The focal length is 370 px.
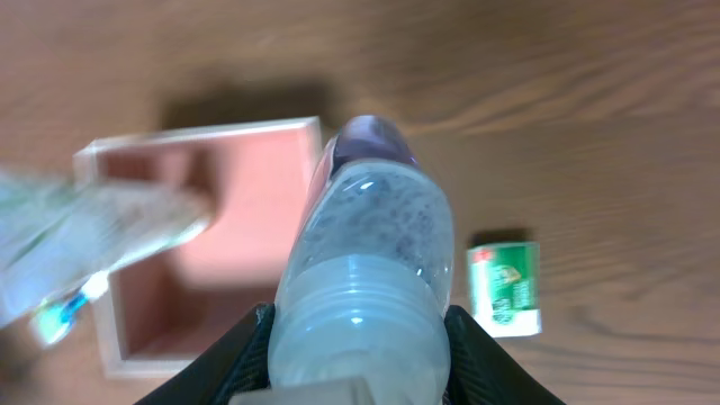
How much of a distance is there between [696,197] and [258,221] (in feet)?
1.407

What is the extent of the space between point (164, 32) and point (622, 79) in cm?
45.8

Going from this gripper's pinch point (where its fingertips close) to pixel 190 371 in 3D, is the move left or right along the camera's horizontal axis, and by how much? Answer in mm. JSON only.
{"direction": "left", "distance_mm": 27}

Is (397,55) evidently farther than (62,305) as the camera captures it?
No

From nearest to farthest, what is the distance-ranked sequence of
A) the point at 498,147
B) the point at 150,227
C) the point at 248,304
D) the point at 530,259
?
1. the point at 150,227
2. the point at 530,259
3. the point at 498,147
4. the point at 248,304

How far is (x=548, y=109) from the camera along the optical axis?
351mm

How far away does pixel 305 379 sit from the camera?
0.245 ft

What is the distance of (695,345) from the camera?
1.158 ft

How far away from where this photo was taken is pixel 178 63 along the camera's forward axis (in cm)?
37.8

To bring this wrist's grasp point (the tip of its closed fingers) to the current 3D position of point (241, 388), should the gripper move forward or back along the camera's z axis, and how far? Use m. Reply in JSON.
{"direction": "back", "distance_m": 0.027}

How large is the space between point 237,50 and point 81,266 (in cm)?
25.2

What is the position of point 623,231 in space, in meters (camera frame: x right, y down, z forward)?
(0.260, 0.029, 0.352)

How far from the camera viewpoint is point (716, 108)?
1.110 feet

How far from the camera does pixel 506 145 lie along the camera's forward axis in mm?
356

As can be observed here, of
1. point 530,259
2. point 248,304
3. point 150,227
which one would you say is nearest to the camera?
point 150,227

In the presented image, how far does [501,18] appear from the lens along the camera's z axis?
13.76 inches

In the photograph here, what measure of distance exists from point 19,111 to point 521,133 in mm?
531

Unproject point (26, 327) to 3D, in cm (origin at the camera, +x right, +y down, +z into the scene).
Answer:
(-37.4, 14.4, 41.0)

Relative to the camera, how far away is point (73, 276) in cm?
21.0

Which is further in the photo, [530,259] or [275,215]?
[275,215]

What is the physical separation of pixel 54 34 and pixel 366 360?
0.498m

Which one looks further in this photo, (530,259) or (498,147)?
(498,147)

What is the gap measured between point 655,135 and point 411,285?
382 mm

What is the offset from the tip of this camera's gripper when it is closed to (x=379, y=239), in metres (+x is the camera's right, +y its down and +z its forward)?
(0.006, -0.025, 0.001)

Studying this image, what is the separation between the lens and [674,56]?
338 millimetres

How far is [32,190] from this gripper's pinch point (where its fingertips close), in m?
0.211

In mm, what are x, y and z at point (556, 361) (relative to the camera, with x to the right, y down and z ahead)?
(201, 162, 365)
